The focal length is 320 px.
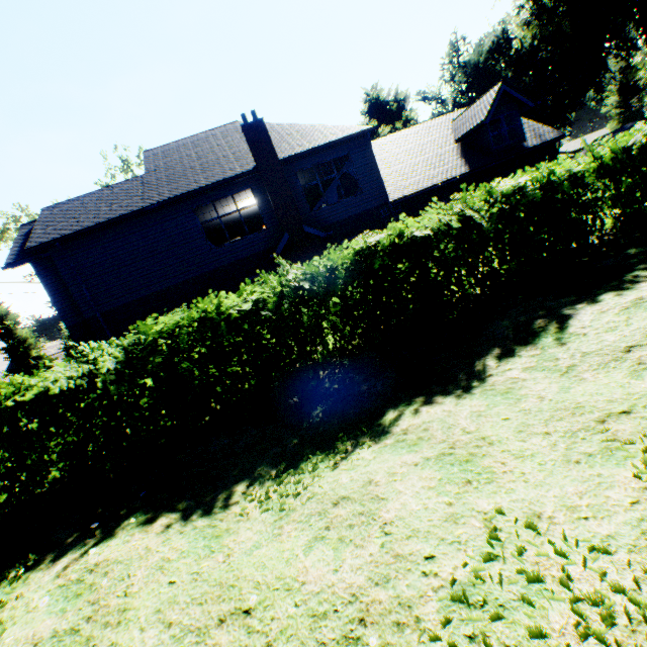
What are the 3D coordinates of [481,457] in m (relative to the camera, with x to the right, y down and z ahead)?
(1.64, 1.39, 3.35)

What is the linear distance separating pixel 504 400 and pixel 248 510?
11.6 ft

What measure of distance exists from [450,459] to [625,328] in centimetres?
316

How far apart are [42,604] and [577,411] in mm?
6094

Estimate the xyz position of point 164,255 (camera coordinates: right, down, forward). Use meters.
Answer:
(-7.19, -3.08, 14.61)

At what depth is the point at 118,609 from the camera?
3129 mm

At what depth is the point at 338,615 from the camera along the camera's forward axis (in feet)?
7.86

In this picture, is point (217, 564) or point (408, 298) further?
point (408, 298)

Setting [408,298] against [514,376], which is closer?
[514,376]

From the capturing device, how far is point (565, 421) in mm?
3439

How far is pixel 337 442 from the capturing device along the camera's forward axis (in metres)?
4.68

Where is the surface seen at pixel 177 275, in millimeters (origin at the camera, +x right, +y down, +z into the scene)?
(-6689, -2199, 14812)

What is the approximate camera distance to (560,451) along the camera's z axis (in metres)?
3.09

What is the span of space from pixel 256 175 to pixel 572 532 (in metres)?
15.9

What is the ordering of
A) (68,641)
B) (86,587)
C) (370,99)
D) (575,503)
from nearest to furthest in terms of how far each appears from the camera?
(575,503)
(68,641)
(86,587)
(370,99)

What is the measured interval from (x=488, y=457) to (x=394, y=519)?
1178 millimetres

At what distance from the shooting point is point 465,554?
2383 millimetres

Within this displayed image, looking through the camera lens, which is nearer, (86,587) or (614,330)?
(86,587)

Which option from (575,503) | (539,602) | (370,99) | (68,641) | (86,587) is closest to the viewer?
(539,602)

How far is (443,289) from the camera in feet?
22.2

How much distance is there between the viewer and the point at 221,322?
18.5 feet

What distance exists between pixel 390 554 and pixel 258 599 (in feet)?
4.02

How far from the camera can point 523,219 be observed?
709 centimetres
